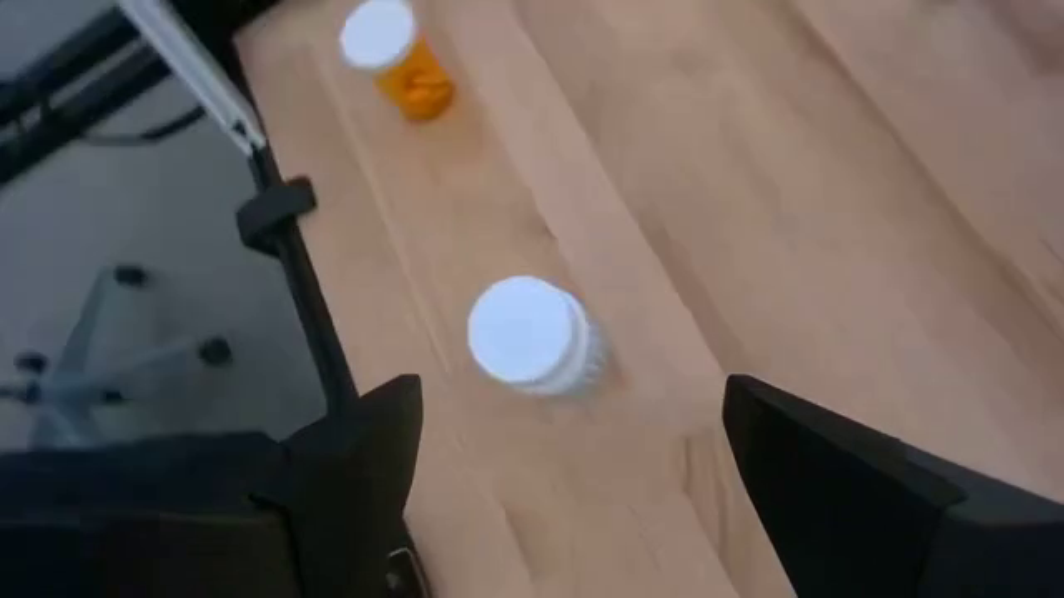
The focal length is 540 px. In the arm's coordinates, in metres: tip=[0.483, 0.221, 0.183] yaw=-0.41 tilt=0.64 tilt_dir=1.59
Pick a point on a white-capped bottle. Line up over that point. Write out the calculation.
White-capped bottle: at (531, 338)
Spot straight below the gripper: (653, 412)
Error right in the picture ≈ -0.038 m
Error up in the picture ≈ 0.027 m
Picture right, in the arm's axes = (cos(yaw), sin(yaw)) = (cos(-0.41), sin(-0.41)) = (0.917, -0.399)
Picture up, in the arm's axes = (-sin(yaw), cos(yaw)) = (0.399, 0.917)
Move = error right × picture right + error up × picture up = -0.038 × (0.917, -0.399) + 0.027 × (0.399, 0.917) = (-0.024, 0.040) m
Goal = tip + move = (0.483, 0.221) + (-0.024, 0.040) = (0.459, 0.261) m
Distance to move = √((-0.024)² + 0.040²) = 0.047 m
Lined up before moving (within 0.02 m)? 0.047 ≥ 0.02, so no
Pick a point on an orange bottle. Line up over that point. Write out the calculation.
Orange bottle: at (399, 60)
Spot straight below the gripper: (653, 412)
Error right in the picture ≈ -0.125 m
Error up in the picture ≈ 0.191 m
Picture right, in the arm's axes = (cos(yaw), sin(yaw)) = (cos(-0.41), sin(-0.41)) = (0.917, -0.399)
Picture up, in the arm's axes = (-sin(yaw), cos(yaw)) = (0.399, 0.917)
Move = error right × picture right + error up × picture up = -0.125 × (0.917, -0.399) + 0.191 × (0.399, 0.917) = (-0.038, 0.225) m
Goal = tip + move = (0.483, 0.221) + (-0.038, 0.225) = (0.445, 0.446) m
Distance to move = √((-0.038)² + 0.225²) = 0.228 m
Lined up before moving (within 0.02 m)? 0.228 ≥ 0.02, so no
